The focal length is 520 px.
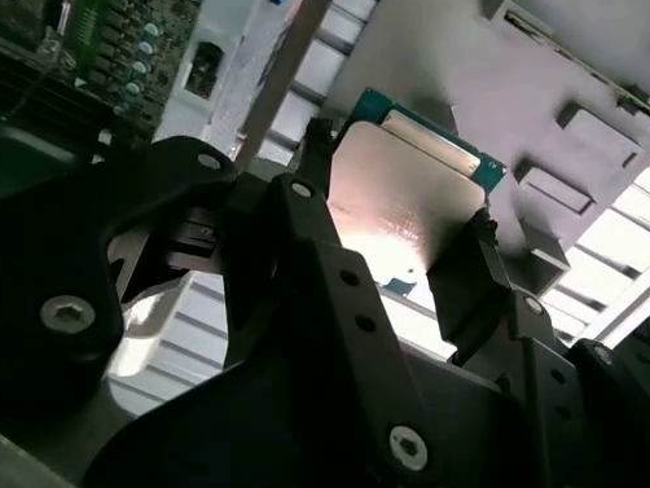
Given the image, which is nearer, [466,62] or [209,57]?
[209,57]

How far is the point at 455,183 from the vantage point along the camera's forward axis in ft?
0.472

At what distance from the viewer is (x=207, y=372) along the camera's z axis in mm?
507

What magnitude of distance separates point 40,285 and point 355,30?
0.302 meters

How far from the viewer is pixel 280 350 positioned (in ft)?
0.265

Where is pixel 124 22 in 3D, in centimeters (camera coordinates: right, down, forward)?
(-12.5, -13.8, 32.2)

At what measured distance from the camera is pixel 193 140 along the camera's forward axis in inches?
4.47

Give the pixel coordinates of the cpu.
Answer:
[408, 183]

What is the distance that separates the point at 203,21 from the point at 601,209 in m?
0.316

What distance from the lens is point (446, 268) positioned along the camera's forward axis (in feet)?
0.478

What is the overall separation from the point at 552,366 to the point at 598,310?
0.386 m

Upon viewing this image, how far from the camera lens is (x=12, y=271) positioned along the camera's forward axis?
0.067 metres

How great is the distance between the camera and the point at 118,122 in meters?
0.355

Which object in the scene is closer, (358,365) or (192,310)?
(358,365)

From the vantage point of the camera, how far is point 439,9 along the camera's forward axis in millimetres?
310

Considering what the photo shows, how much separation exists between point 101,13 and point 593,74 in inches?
12.21

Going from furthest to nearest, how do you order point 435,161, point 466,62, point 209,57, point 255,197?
1. point 466,62
2. point 209,57
3. point 435,161
4. point 255,197

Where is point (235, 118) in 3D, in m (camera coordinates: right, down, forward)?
(-0.046, -0.065, 0.265)
